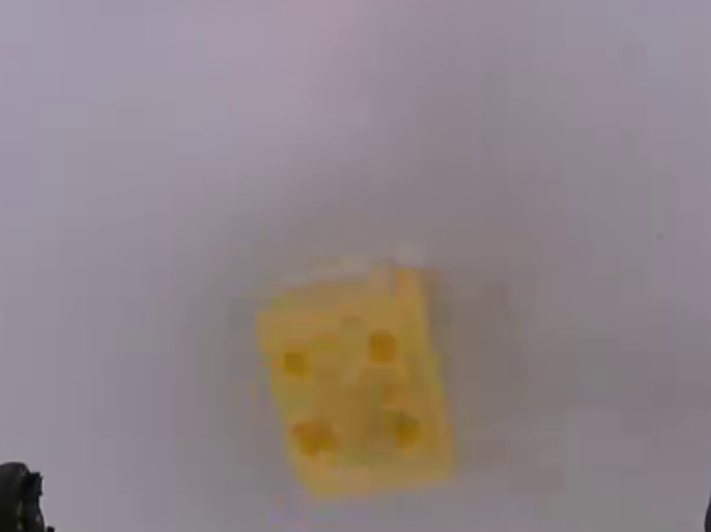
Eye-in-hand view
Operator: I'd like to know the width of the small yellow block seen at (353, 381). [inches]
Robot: The small yellow block seen at (353, 381) measures 1.3 inches across.
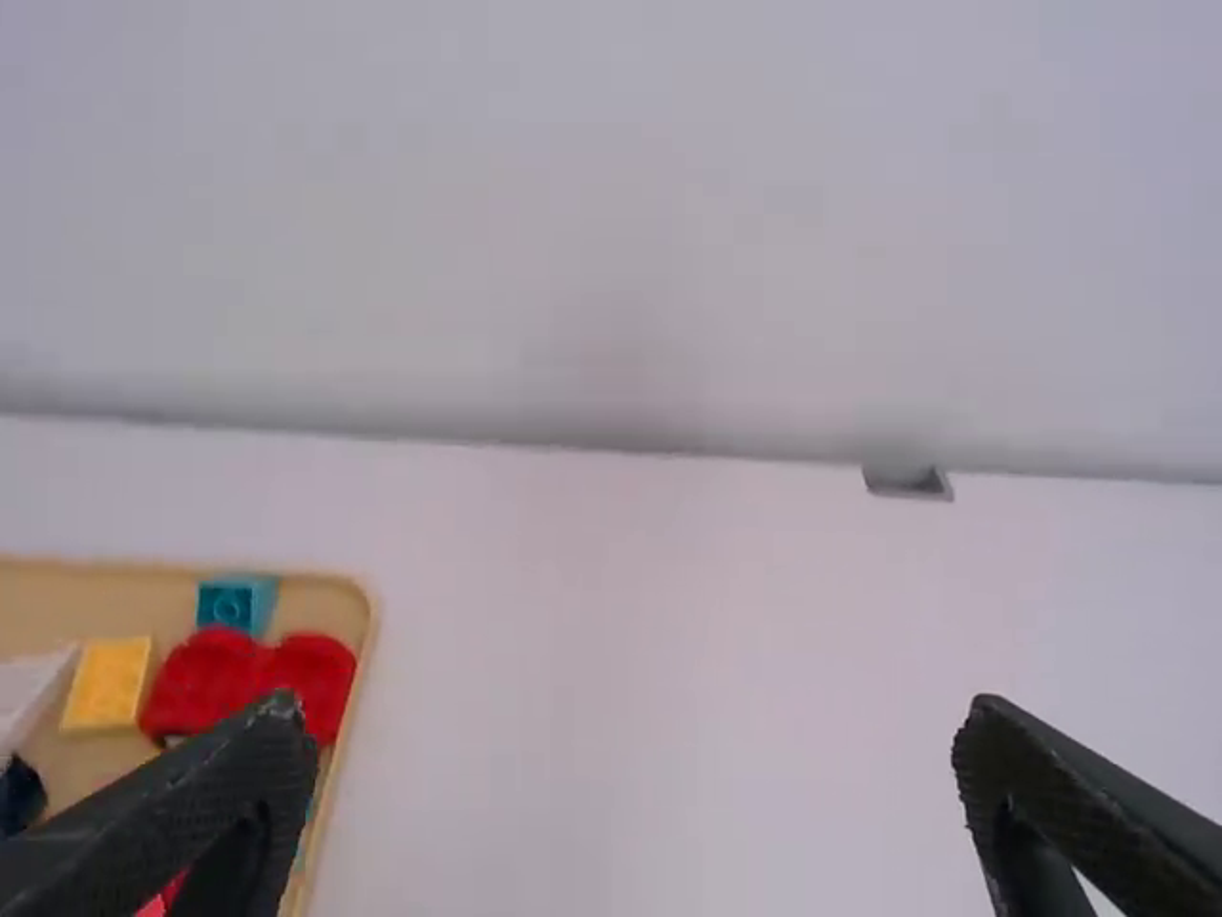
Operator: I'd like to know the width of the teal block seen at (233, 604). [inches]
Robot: The teal block seen at (233, 604) measures 1.1 inches across.
